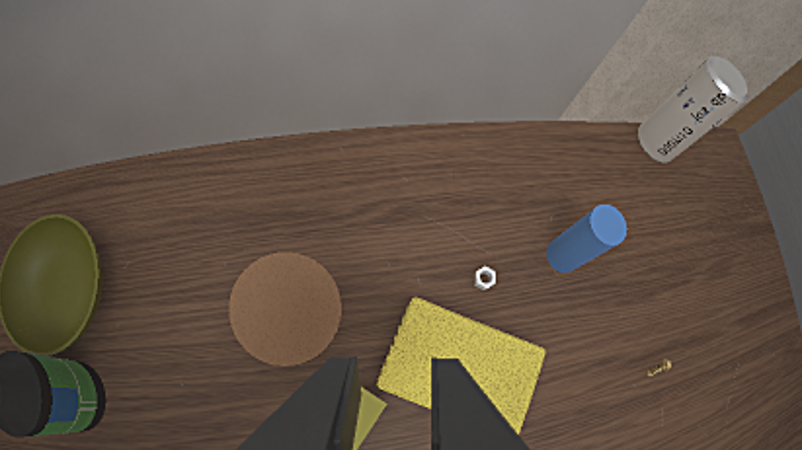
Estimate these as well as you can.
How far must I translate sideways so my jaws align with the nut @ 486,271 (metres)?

right: 0.056 metres

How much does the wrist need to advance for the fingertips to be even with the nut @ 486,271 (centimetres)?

21.7 centimetres

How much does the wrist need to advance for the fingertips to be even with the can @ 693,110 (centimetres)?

27.3 centimetres

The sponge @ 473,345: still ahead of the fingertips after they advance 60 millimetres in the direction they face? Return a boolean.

true

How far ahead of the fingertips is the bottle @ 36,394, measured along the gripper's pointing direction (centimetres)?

3.5 centimetres

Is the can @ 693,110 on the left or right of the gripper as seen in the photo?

right

